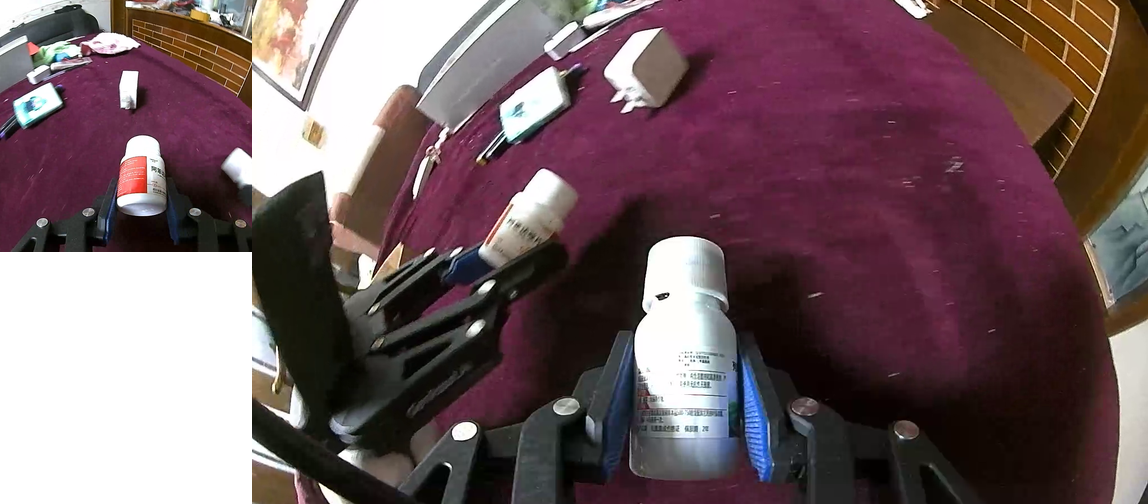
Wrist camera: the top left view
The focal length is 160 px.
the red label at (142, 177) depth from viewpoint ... 9.6 centimetres
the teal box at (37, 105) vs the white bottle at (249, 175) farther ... the teal box
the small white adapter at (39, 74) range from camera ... 30.3 centimetres
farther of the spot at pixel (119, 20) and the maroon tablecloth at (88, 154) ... the spot at pixel (119, 20)
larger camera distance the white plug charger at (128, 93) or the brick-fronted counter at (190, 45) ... the brick-fronted counter
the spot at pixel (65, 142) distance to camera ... 20.0 centimetres
